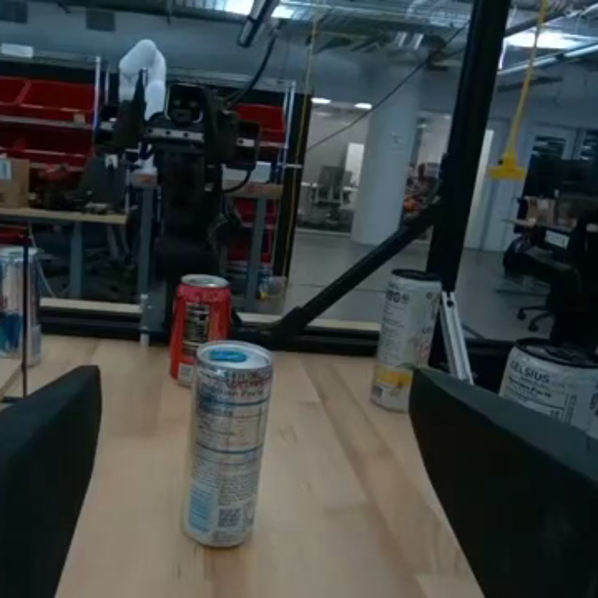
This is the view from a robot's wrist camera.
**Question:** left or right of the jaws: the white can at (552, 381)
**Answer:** Right, I think.

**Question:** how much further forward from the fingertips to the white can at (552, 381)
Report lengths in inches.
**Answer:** About 8.5 in.

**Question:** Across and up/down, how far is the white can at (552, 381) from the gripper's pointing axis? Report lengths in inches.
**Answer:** It's 8.1 in to the right and 4.4 in down in the gripper's frame.

